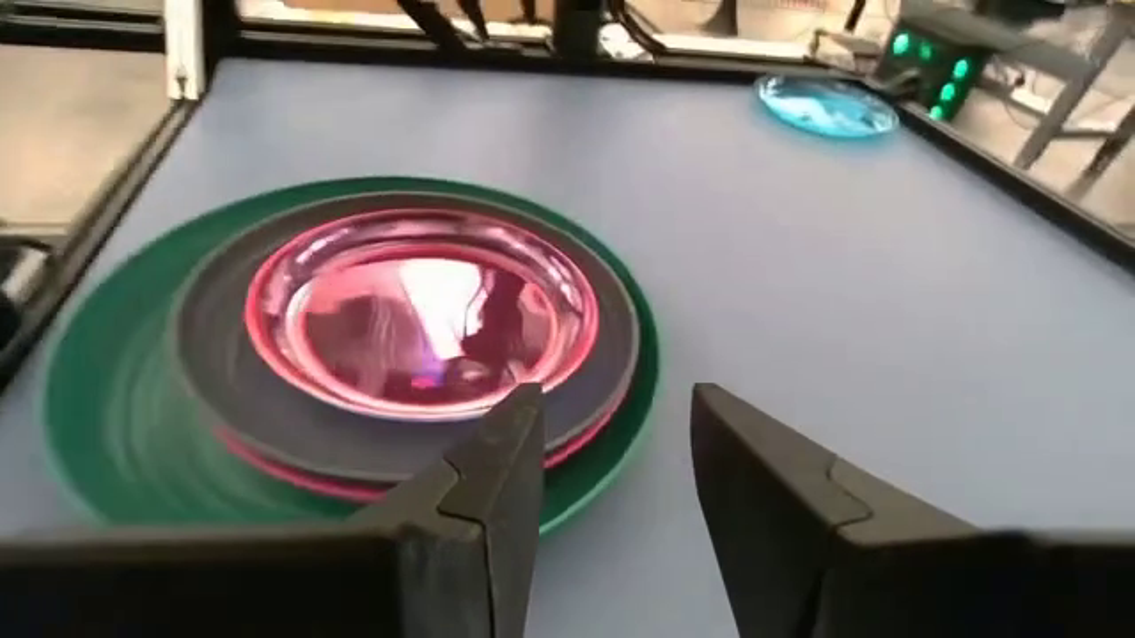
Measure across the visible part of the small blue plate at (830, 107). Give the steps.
Actual span ≈ 16.0 cm
Edge pixels: (756, 90), (897, 126)
Span in the image = √((897 - 756)² + (126 - 90)²) = 146 px
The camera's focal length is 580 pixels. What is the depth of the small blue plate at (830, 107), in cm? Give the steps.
Distance from the camera = focal length · actual span / span in the image = 580 · 16.0 / 146 = 63.6 cm
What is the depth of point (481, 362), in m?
0.256
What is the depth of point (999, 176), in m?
0.558
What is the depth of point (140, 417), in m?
0.220
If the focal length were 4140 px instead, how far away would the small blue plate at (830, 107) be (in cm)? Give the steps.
Distance from the camera = focal length · actual span / span in the image = 4140 · 16.0 / 146 = 453.7 cm
